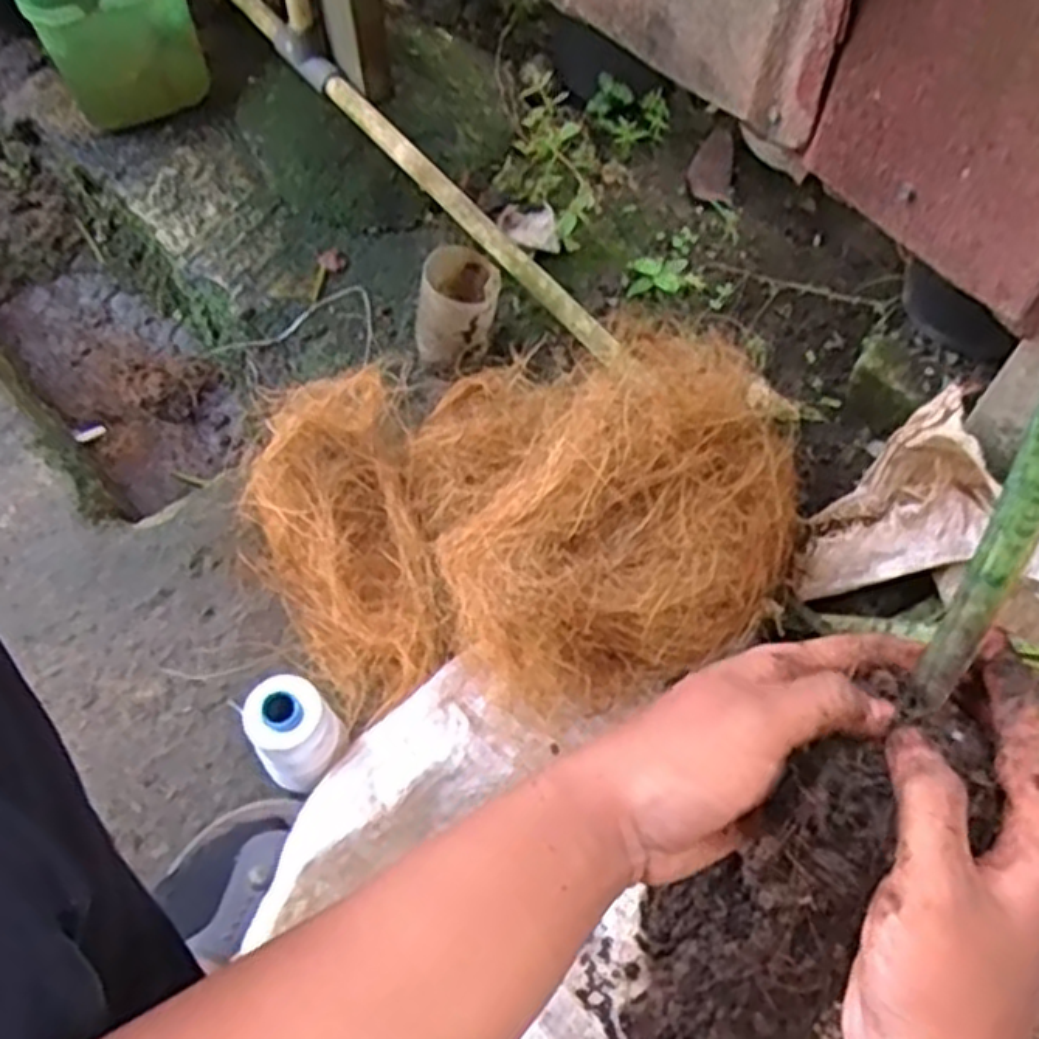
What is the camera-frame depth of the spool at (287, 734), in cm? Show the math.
Opposite edges: (257, 685), (324, 775)
Actual size across the line of sight ≈ 7.4 cm
Size in the image = sqrt((324 - 257)^2 + (775 - 685)^2) = 112 px
Focal length ≈ 1020 px
Depth = focal length * actual size / size in the image = 1020 * 7.4 / 112 = 67.4 cm
